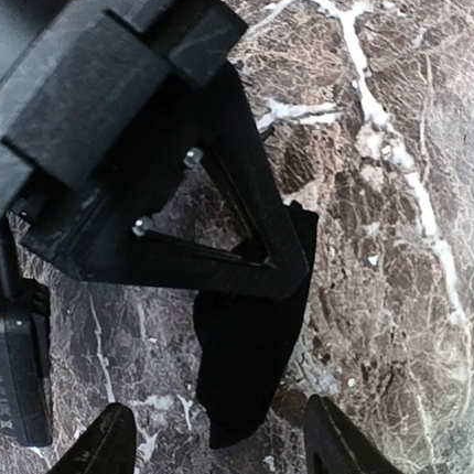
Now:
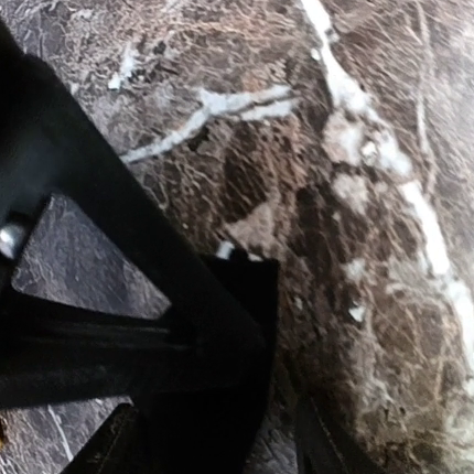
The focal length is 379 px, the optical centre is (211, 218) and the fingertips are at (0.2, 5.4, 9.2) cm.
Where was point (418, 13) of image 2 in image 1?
[426, 62]
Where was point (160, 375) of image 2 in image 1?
[247, 279]
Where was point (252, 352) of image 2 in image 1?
[301, 272]
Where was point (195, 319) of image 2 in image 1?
[274, 239]
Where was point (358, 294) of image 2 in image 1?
[375, 246]
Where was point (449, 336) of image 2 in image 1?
[436, 278]
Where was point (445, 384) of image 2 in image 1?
[434, 314]
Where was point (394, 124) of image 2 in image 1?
[404, 134]
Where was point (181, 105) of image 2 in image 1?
[254, 108]
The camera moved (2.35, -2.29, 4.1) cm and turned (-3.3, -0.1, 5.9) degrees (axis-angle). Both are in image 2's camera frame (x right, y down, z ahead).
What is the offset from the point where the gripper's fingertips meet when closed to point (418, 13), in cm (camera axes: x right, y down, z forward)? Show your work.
Same point in image 1: (426, 62)
Lens distortion: too large to triangulate
Estimated depth ~ 8.2 cm
Right of the camera ~ 5.7 cm
Down from the camera ~ -5.6 cm
From the fingertips = (right, down, depth) - fingertips = (5.7, -5.6, 8.2) - (0.2, 5.4, 9.2) = (5.5, -11.0, -1.0) cm
Is that point where the fingertips would close? no
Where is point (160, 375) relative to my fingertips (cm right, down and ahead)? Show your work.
Same point in image 1: (247, 279)
Lens distortion: too large to triangulate
Estimated depth ~ 7.6 cm
Right of the camera ~ -1.1 cm
Down from the camera ~ 3.4 cm
From the fingertips = (right, down, depth) - fingertips = (-1.1, 3.4, 7.6) - (0.2, 5.4, 9.2) = (-1.3, -2.0, -1.6) cm
Is that point where the fingertips would close? no
